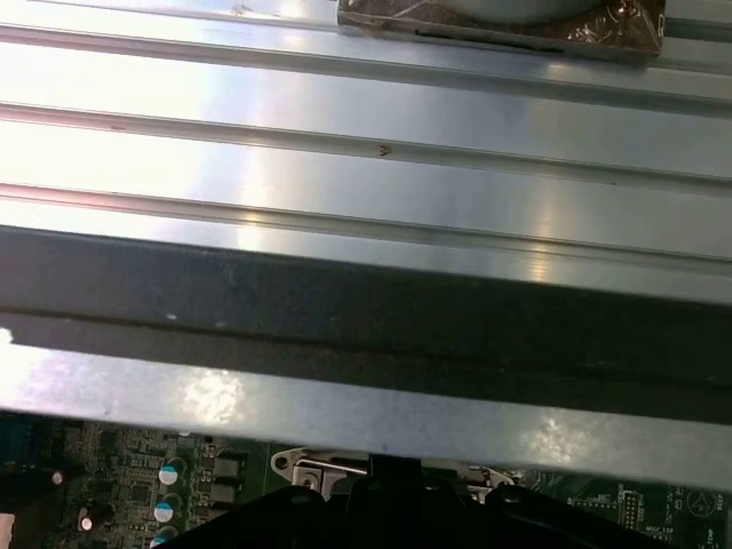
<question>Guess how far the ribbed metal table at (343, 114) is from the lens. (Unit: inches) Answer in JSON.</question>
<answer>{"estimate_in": 9.0}</answer>
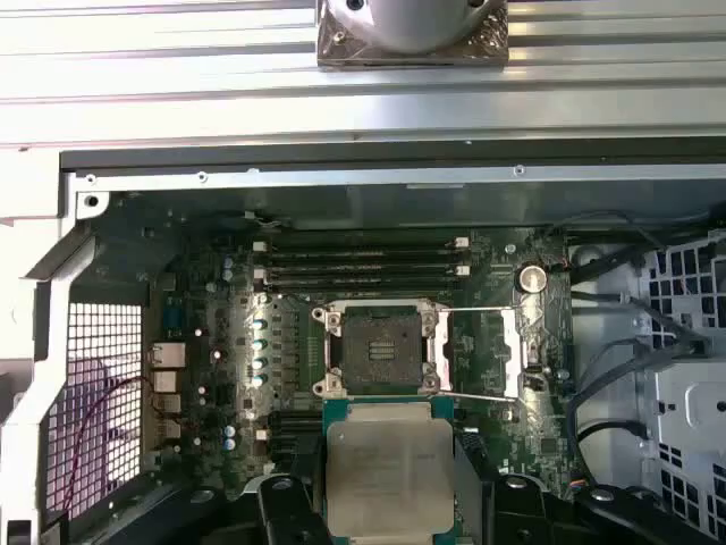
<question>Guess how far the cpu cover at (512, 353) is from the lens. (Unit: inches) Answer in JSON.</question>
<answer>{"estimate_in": 13.1}</answer>
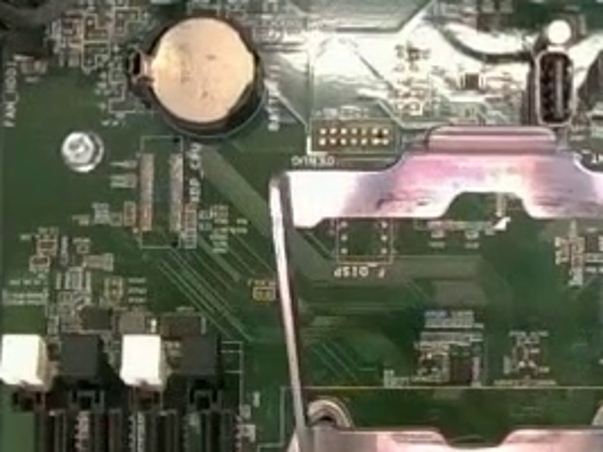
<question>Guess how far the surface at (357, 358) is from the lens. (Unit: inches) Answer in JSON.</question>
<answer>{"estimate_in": 6.6}</answer>
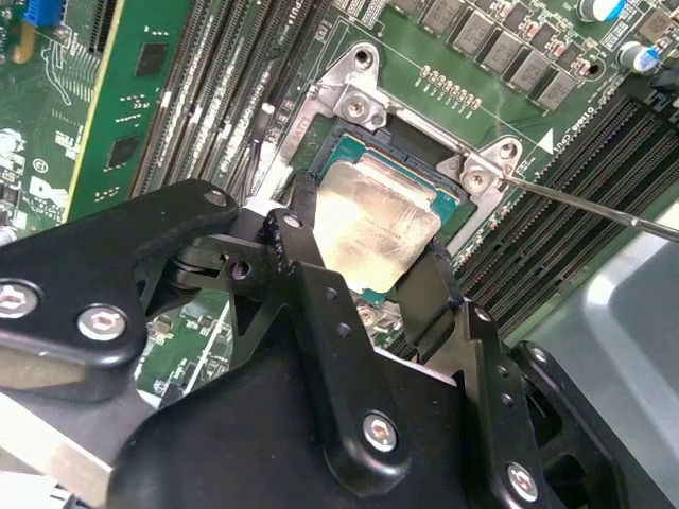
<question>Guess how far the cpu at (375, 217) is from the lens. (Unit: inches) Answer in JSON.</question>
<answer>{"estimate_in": 5.5}</answer>
